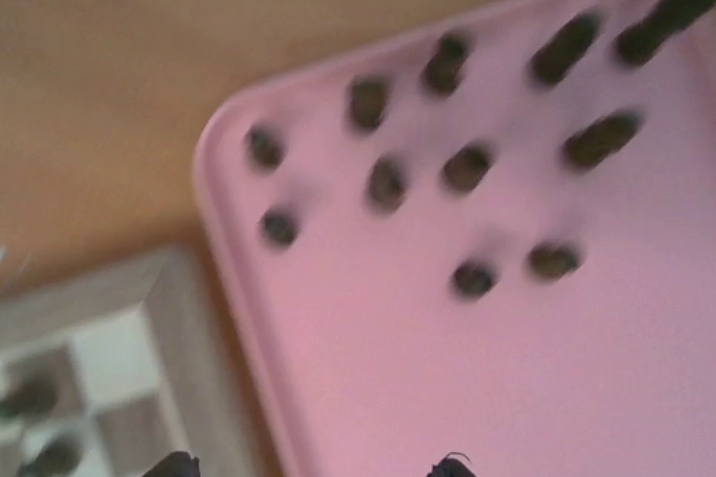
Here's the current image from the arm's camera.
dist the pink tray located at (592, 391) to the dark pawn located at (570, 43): 5.6 inches
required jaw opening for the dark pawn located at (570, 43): 0.5 inches
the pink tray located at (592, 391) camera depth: 9.1 inches
